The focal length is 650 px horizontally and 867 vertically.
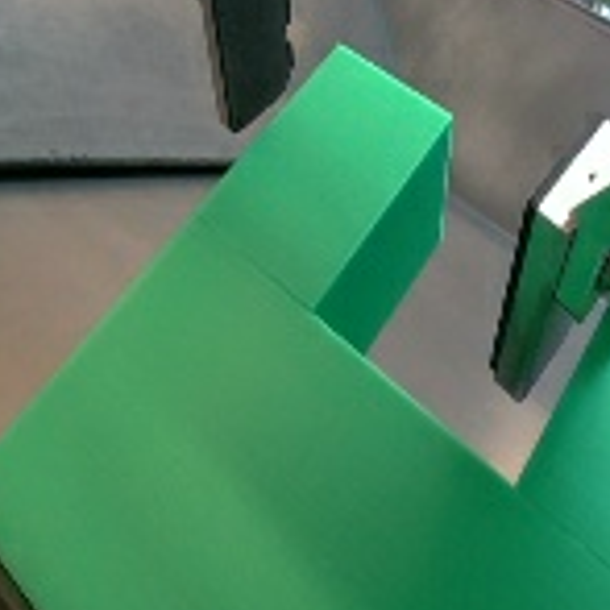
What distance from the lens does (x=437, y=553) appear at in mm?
97

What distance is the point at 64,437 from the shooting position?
0.112m

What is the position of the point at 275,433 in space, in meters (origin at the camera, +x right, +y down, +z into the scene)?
(-0.005, 0.016, 0.108)

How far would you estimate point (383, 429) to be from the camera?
10.7 cm

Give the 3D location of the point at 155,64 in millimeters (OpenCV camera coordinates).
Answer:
(-75, -91, 337)

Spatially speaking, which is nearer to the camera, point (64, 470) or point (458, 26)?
point (64, 470)

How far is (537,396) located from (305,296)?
0.222 meters

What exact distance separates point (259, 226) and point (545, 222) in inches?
2.16

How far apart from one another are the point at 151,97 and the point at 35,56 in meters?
0.061

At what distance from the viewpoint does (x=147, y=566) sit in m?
0.100

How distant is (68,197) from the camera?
27.5 cm

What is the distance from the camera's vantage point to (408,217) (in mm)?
141

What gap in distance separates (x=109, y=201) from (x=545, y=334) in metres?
0.216

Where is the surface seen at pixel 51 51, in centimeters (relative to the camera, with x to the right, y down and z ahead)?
(-10.9, -8.2, 28.8)

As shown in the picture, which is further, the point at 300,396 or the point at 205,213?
the point at 205,213

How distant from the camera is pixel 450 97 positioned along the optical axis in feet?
1.824

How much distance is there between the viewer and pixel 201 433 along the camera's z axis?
11.0 cm

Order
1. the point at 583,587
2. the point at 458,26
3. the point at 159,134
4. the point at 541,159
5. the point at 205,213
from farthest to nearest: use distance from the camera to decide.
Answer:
the point at 458,26 → the point at 541,159 → the point at 159,134 → the point at 205,213 → the point at 583,587

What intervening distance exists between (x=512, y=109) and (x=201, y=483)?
49.1 cm

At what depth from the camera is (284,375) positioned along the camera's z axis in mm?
114

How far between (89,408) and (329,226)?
0.170 ft

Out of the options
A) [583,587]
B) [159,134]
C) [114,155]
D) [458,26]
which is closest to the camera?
[583,587]

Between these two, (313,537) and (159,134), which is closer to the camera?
(313,537)
